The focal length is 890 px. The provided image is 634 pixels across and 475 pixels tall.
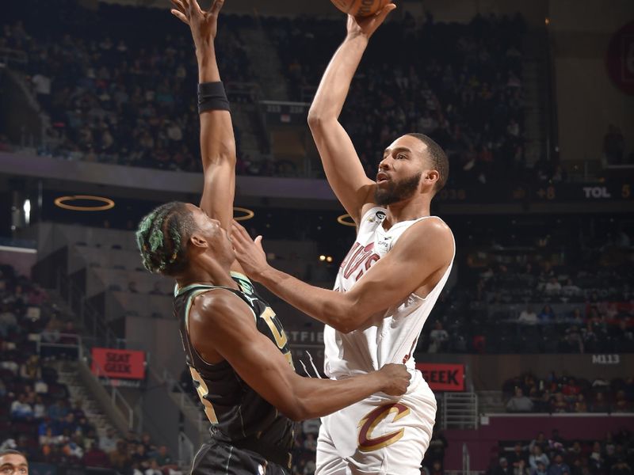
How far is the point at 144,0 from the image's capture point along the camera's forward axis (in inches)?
992

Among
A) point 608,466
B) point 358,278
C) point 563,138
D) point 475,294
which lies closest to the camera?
point 358,278

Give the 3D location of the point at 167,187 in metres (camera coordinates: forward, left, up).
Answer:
(20.53, 3.43, 1.16)

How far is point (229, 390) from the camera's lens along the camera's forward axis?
3.23m

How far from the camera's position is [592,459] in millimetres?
16125

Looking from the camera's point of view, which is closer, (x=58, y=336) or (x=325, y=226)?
(x=58, y=336)

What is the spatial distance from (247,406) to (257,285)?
52.2 ft

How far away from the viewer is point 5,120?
66.7ft

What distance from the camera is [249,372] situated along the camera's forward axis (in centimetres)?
302

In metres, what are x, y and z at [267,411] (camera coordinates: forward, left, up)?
(3.26, 0.18, -0.63)

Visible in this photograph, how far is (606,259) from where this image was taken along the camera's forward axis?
818 inches

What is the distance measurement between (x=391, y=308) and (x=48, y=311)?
51.1 feet

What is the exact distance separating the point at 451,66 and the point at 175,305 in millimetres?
21714

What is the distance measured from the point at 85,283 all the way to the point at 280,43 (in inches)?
356

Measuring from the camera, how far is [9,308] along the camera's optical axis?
695 inches

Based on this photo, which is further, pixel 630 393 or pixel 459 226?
pixel 459 226

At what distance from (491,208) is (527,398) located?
5.49 m

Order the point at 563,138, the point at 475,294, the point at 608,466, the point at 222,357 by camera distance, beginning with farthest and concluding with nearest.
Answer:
the point at 563,138
the point at 475,294
the point at 608,466
the point at 222,357

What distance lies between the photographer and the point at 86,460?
49.8 ft

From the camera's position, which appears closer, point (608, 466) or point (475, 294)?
point (608, 466)

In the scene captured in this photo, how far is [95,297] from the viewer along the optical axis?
19719 millimetres

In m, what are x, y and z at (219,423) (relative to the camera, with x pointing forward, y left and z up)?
(3.31, 0.36, -0.69)

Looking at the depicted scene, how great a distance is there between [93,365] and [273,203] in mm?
6072
